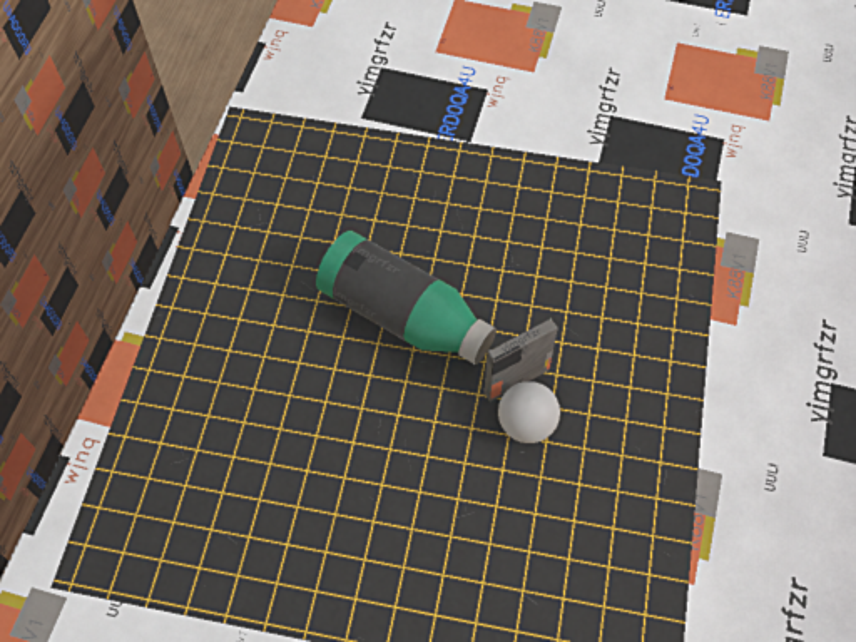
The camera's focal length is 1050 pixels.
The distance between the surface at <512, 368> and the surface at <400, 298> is 9 cm.
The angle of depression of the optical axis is 61°.
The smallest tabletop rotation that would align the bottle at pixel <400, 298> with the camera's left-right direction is 33°.
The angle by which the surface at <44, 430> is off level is 90°.
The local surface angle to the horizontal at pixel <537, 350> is 90°.
